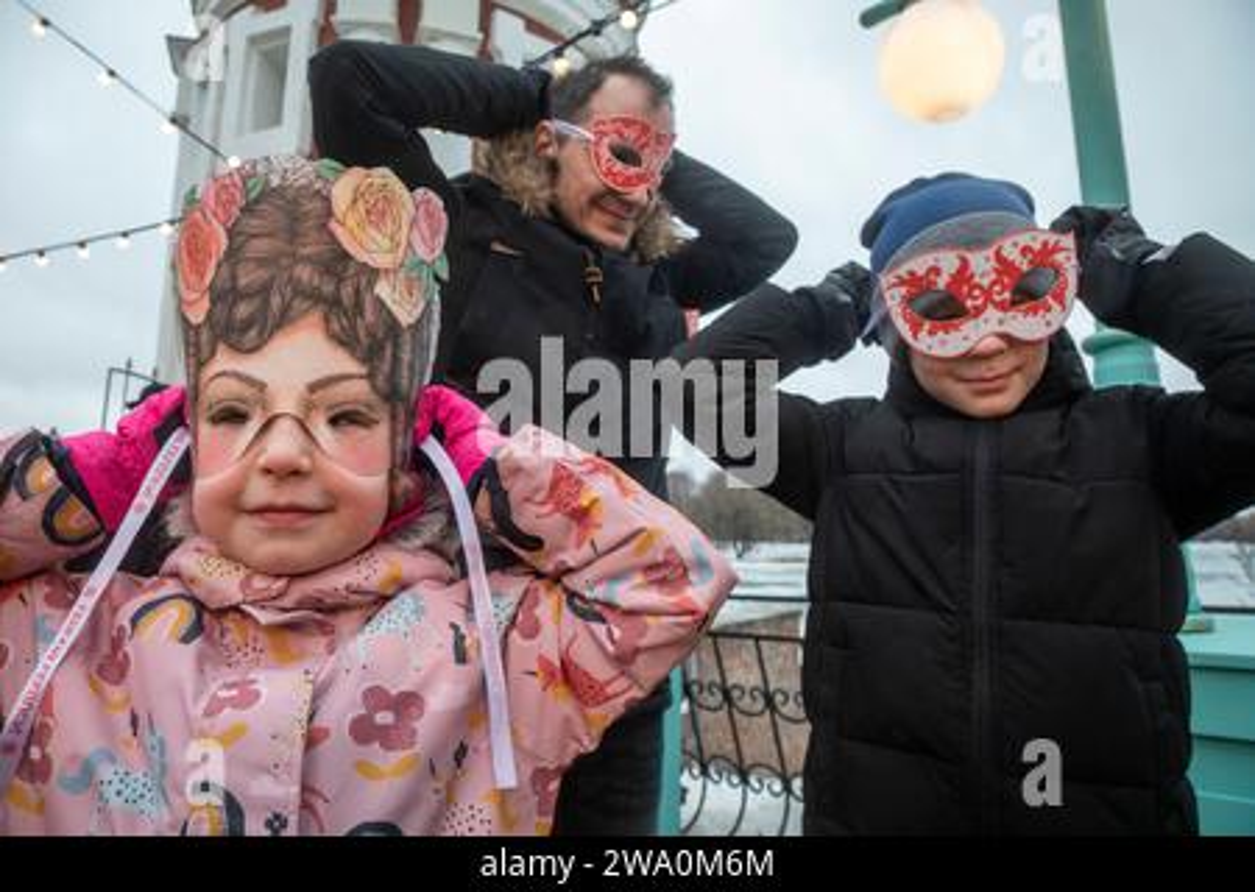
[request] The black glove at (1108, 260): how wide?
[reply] about 8.1cm
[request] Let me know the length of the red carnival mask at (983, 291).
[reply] about 17.7cm
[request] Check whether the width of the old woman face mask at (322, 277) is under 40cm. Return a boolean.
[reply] true
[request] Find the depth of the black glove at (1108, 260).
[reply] about 85.2cm
